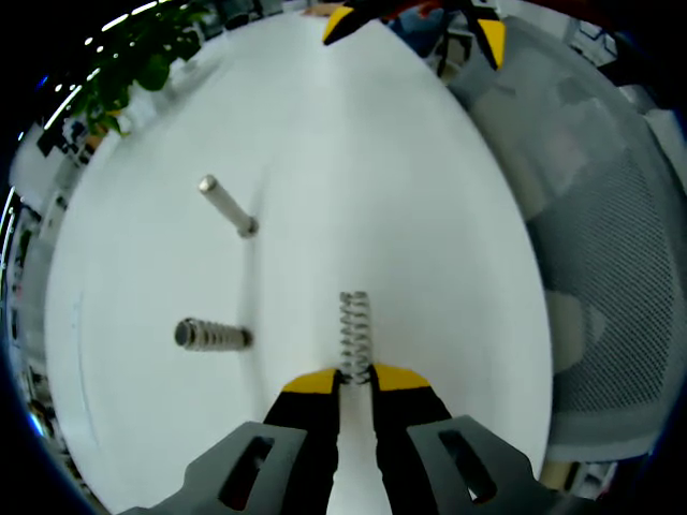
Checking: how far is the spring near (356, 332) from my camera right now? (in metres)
That's 0.123 metres.
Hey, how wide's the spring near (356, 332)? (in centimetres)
About 1.6 centimetres across.
